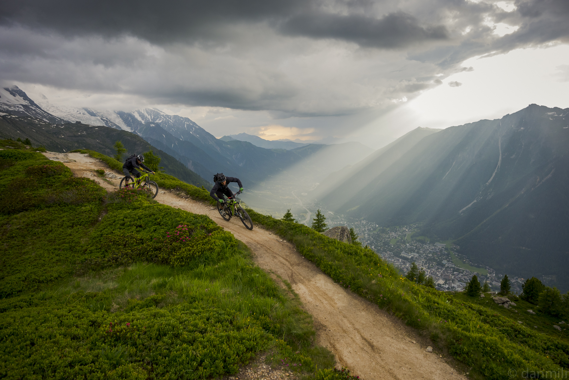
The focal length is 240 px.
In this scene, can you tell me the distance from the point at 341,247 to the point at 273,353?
8.77 meters

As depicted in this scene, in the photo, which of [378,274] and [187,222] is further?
[187,222]

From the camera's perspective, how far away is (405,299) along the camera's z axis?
1092 cm

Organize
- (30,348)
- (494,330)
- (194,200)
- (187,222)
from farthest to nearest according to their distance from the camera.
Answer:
1. (194,200)
2. (187,222)
3. (494,330)
4. (30,348)

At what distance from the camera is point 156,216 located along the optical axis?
17060mm

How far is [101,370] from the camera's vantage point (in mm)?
6275

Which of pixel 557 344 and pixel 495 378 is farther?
pixel 557 344

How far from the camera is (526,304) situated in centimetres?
5210

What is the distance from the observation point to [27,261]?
12.7m

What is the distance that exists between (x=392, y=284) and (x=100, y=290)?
1321cm

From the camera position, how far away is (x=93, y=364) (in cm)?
635

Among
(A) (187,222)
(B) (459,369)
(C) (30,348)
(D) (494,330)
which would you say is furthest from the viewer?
(A) (187,222)

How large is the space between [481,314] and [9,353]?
19.6 metres

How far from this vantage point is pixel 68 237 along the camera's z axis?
15.0 m

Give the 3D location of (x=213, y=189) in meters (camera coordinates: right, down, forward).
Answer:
(-5.35, -0.07, 18.76)

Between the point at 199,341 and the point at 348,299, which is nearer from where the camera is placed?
the point at 199,341

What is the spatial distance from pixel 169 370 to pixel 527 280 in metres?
81.9

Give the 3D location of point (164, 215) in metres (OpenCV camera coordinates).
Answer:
(-8.23, 1.74, 17.13)

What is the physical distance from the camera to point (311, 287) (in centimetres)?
1225

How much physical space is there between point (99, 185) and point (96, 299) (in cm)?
1693

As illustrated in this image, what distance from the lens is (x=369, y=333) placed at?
9561 millimetres

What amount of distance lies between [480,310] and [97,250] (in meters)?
22.6

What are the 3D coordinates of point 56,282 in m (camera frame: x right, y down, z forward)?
(-10.06, 4.09, 11.34)
